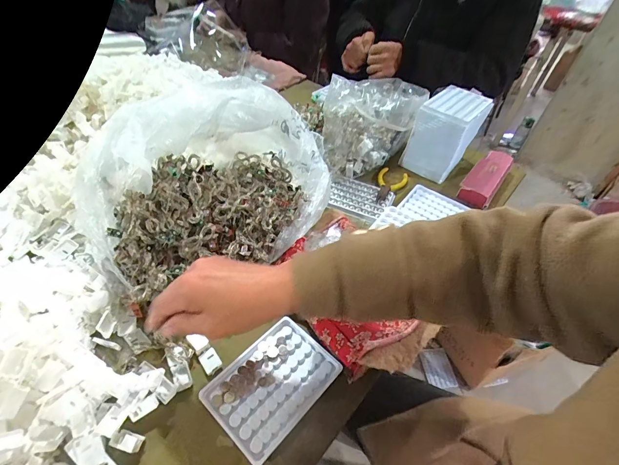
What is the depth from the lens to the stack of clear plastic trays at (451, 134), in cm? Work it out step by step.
Opposite edges: (473, 89), (419, 175)
True size across the view ~ 19.7 cm
Size in pixels = sqrt((473 - 419)**2 + (175 - 89)**2) = 102 px
Focal length ~ 330 px
Depth = focal length * true size / size in pixels = 330 * 19.7 / 102 = 63.7 cm
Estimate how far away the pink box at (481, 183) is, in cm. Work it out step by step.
Opposite edges: (502, 151), (468, 206)
True size across the view ~ 12.4 cm
Size in pixels = sqrt((502 - 468)**2 + (206 - 151)**2) = 65 px
Depth = focal length * true size / size in pixels = 330 * 12.4 / 65 = 63.0 cm
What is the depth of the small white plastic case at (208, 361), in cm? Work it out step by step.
Opposite edges: (203, 351), (216, 371)
True size across the view ~ 2.7 cm
Size in pixels = sqrt((216 - 203)**2 + (371 - 351)**2) = 24 px
Depth = focal length * true size / size in pixels = 330 * 2.7 / 24 = 37.1 cm
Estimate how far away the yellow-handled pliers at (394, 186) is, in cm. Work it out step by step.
Opposite edges: (385, 166), (385, 199)
True size across the view ~ 6.1 cm
Size in pixels = 199 - 166 = 33 px
Depth = focal length * true size / size in pixels = 330 * 6.1 / 33 = 61.0 cm
